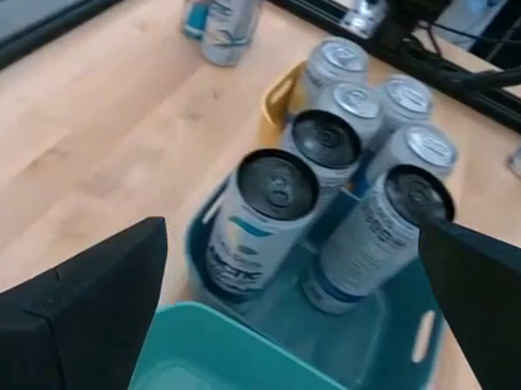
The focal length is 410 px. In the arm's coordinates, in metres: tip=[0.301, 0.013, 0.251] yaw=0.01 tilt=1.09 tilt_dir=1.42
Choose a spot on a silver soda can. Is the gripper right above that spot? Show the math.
Silver soda can: pixel (271, 193)
Going straight down, the gripper lands: below the image
Gap right in the image ≈ 0.027 m
Gap up in the image ≈ 0.094 m
Image right, in the arm's axes = (cos(yaw), sin(yaw)) = (cos(0.01), sin(0.01)) = (1.000, 0.010)
Image up, in the arm's axes = (-sin(yaw), cos(yaw)) = (-0.010, 1.000)
Move = gap right × image right + gap up × image up = 0.027 × (1.000, 0.010) + 0.094 × (-0.010, 1.000) = (0.026, 0.094) m
Goal = tip + move = (0.301, 0.013) + (0.026, 0.094) = (0.327, 0.107) m
Length of the move = √(0.026² + 0.094²) = 0.098 m
Lined up (within 0.02 m)? 0.098 ≥ 0.02, so no
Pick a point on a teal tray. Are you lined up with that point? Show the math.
Teal tray: pixel (373, 346)
Going straight down, the gripper lands: below the image
Gap right in the image ≈ 0.172 m
Gap up in the image ≈ 0.061 m
Image right, in the arm's axes = (cos(yaw), sin(yaw)) = (cos(0.01), sin(0.01)) = (1.000, 0.010)
Image up, in the arm's axes = (-sin(yaw), cos(yaw)) = (-0.010, 1.000)
Move = gap right × image right + gap up × image up = 0.172 × (1.000, 0.010) + 0.061 × (-0.010, 1.000) = (0.171, 0.063) m
Goal = tip + move = (0.301, 0.013) + (0.171, 0.063) = (0.472, 0.076) m
Length of the move = √(0.171² + 0.063²) = 0.182 m
Lined up (within 0.02 m)? 0.182 ≥ 0.02, so no
